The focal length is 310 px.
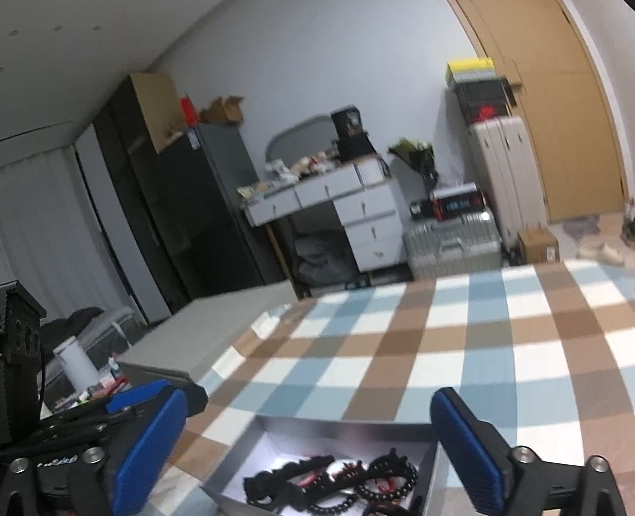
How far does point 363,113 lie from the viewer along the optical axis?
1.936 meters

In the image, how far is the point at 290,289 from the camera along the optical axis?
0.742 m

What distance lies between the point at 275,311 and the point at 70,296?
304.6 centimetres

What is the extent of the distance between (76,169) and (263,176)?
2.230 m

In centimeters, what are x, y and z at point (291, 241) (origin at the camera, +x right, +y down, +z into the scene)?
(-19.6, -12.5, 231.6)

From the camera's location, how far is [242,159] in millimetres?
2254

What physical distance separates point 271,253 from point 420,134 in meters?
1.345

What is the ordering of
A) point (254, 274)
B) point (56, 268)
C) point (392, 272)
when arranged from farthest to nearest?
point (56, 268) → point (254, 274) → point (392, 272)

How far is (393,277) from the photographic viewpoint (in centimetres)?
179.6

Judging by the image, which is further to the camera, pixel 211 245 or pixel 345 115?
pixel 211 245

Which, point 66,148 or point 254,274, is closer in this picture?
point 254,274

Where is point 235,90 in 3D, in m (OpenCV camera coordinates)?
(-0.647, -1.393, 2.191)

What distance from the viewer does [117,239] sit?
8.855 ft

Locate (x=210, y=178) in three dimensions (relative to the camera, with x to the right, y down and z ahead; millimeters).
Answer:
(-719, -557, 1968)

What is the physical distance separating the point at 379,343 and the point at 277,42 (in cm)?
237.0

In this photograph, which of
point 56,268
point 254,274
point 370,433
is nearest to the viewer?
point 370,433

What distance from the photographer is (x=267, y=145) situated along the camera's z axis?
227.5 centimetres

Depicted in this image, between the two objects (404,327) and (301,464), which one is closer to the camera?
(301,464)

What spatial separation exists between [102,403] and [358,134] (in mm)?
1724

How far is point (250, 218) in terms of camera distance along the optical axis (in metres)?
2.026

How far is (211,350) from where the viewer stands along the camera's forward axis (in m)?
0.513

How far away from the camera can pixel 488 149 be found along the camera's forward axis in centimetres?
129.3

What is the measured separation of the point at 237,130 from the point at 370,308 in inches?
87.03
